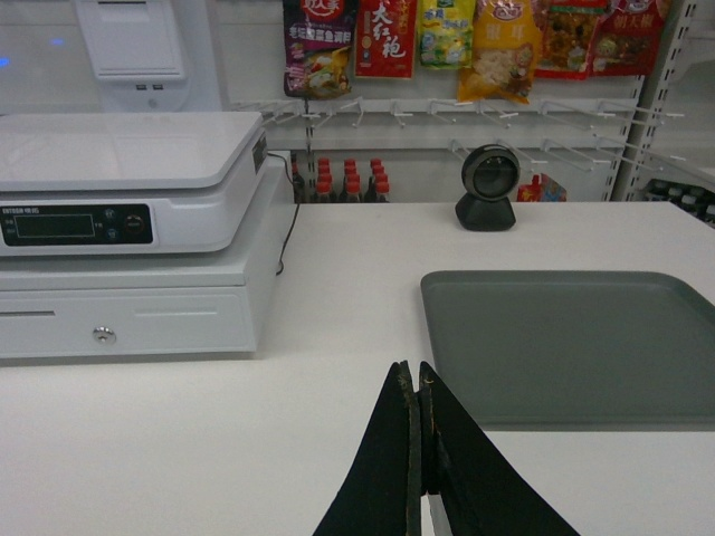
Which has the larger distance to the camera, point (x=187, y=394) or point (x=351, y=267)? point (x=351, y=267)
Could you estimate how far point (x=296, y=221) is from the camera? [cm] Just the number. 77.5
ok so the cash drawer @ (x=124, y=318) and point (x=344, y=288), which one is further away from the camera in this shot point (x=344, y=288)
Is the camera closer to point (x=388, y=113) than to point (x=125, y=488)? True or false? false
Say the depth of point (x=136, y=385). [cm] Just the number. 43.3
